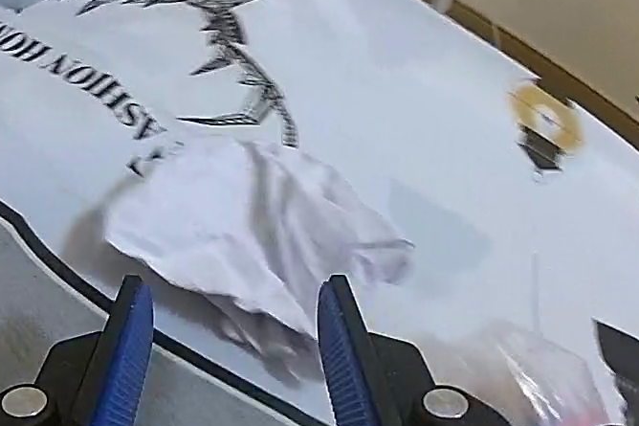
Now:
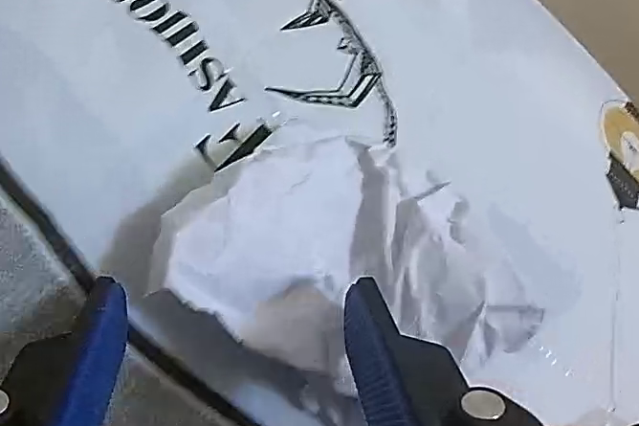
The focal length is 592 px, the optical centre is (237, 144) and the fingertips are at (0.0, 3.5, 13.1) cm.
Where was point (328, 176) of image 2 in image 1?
[224, 167]
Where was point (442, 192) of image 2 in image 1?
[315, 167]
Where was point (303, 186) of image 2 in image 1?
[205, 174]
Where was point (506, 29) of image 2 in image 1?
[405, 42]
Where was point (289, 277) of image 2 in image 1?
[198, 235]
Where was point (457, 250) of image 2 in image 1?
[329, 205]
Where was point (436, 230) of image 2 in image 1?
[309, 193]
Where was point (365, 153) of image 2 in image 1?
[254, 148]
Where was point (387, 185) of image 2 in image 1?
[270, 167]
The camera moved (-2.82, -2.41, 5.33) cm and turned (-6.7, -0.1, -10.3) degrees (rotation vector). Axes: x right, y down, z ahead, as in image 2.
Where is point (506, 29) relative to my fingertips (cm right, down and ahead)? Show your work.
Match in image 1: (405, 42)
Lens distortion: too large to triangulate
Depth: about 30.6 cm
Right of the camera: about 15.2 cm
Down from the camera: about -6.5 cm
From the fingertips = (right, down, depth) - fingertips = (15.2, -6.5, 30.6) - (0.0, 3.5, 13.1) = (15.2, -10.0, 17.5) cm
Between the fingers? no
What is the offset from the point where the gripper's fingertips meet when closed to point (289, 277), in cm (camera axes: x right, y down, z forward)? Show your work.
Match in image 1: (198, 235)
Lens distortion: small
Corrected for the turn = (198, 235) rotated by (6.7, 0.1, 10.3) degrees = (190, 157)
Disparity in y = 157 - 277 = -120 px
Pixels from centre = 157 - 144 = 13 px
Depth = (focal length * move down - pixels from centre * move ahead) / disparity = (592 * (-2.41) - 13 * 5.33) / (-120) = (-1426.72 - 69.29) / (-120) = -1496.01 / (-120) = 12.5 cm
Right of the camera = (x - centre x) * depth / focal length = (289 - 237) * 12.5 / 592 = 1.1 cm
Down from the camera = (y - centre y) * depth / focal length = (277 - 144) * 12.5 / 592 = 2.8 cm
From the fingertips = (right, down, depth) - fingertips = (1.1, 2.8, 12.5) - (0.0, 3.5, 13.1) = (1.1, -0.7, -0.6) cm
Between the fingers? yes
